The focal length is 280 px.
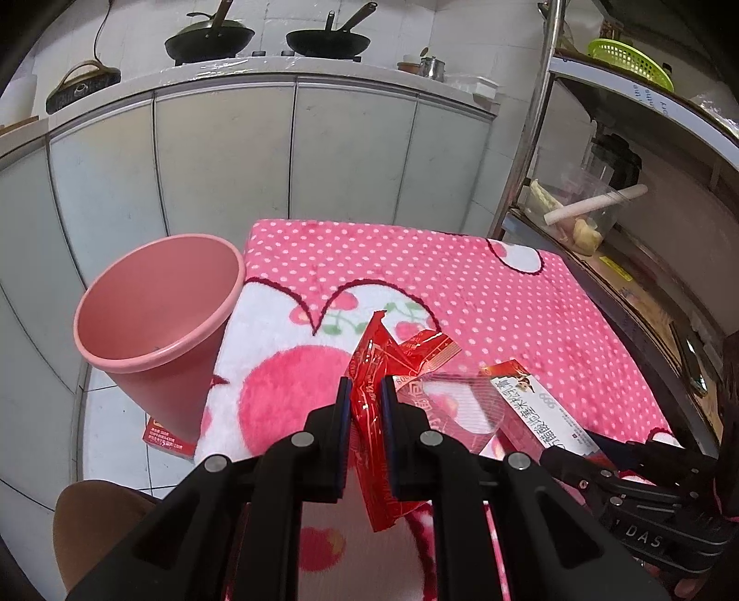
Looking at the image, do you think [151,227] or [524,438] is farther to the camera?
[151,227]

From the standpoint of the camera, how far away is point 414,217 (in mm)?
1068

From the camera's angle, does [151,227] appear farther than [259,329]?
Yes

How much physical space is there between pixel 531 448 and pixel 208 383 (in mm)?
289

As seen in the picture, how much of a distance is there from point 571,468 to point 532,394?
77 mm

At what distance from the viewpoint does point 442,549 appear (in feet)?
0.137

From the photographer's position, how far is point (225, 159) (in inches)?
24.84

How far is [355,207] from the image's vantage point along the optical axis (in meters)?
0.931

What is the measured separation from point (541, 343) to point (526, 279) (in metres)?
0.132

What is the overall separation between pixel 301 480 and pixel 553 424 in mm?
174

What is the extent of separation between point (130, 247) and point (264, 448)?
866 millimetres

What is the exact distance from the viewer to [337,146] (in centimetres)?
75.0

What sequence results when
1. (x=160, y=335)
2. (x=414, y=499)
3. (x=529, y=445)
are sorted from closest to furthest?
(x=414, y=499), (x=529, y=445), (x=160, y=335)

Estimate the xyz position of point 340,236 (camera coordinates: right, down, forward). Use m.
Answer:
(-0.036, -0.102, 0.362)

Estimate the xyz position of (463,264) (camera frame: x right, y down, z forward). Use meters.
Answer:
(0.130, -0.068, 0.371)

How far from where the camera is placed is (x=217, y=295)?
1.185 feet

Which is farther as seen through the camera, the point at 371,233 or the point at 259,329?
the point at 371,233

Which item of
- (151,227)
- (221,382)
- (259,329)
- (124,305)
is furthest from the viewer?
(151,227)

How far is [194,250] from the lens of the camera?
32.8 cm

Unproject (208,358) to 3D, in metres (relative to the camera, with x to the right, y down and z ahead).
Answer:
(-0.147, 0.041, 0.232)

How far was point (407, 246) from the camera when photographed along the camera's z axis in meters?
0.371

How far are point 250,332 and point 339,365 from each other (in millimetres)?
81

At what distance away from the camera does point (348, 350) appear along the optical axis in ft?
0.775
